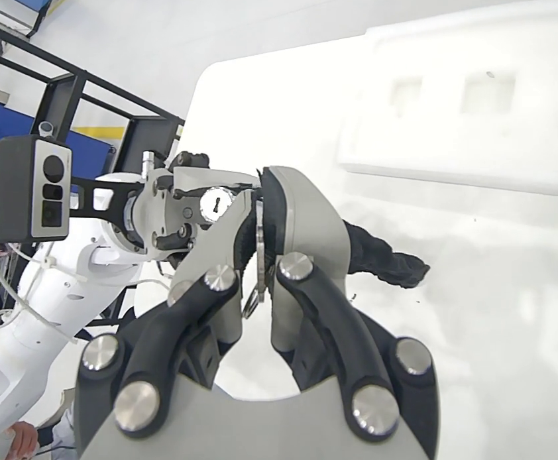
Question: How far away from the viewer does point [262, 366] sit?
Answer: 49.5 cm

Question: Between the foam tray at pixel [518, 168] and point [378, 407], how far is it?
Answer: 34.7 cm

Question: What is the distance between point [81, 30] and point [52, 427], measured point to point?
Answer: 410.9 cm

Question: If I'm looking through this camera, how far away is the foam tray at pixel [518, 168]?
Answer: 30.9 cm

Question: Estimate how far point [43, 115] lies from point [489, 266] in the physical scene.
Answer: 127.0 cm

